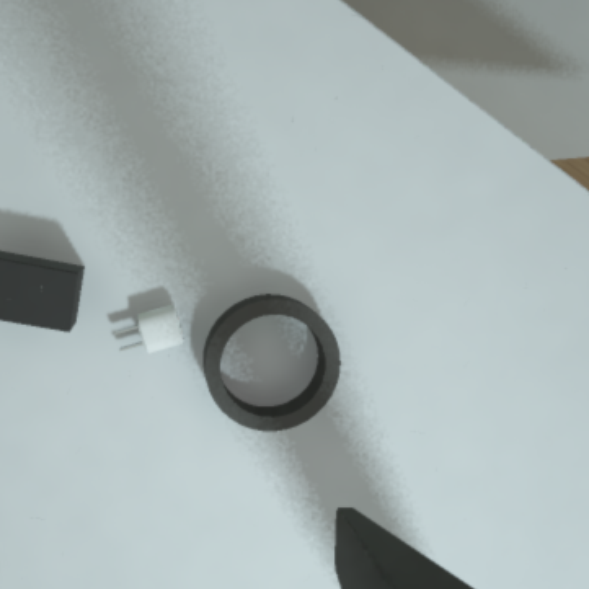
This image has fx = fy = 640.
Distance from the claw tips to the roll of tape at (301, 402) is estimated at 0.325 m.
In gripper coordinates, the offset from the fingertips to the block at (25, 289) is 0.106 m left, 0.029 m up and 0.272 m forward.
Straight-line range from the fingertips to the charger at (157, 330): 0.296 m.
